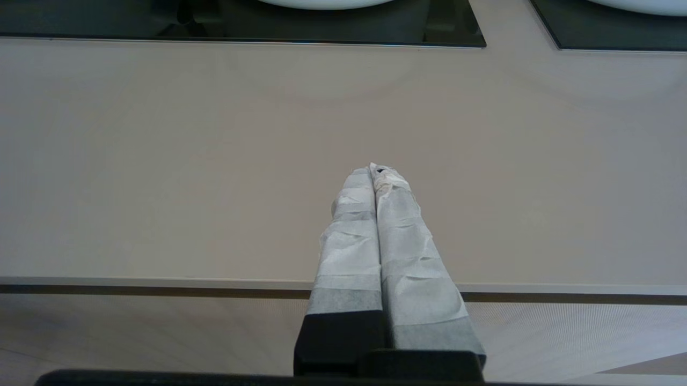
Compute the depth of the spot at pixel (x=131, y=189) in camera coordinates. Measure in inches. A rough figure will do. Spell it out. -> ten inches
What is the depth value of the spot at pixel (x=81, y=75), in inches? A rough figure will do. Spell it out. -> thirteen inches
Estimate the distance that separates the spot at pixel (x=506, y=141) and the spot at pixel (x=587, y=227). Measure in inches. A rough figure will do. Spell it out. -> three inches
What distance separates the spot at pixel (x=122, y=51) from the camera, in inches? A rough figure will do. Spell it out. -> thirteen inches
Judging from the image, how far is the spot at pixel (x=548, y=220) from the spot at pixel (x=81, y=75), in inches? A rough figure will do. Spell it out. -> sixteen inches
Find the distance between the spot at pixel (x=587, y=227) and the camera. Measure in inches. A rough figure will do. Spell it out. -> nine inches
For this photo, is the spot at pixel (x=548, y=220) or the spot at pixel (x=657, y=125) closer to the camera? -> the spot at pixel (x=548, y=220)
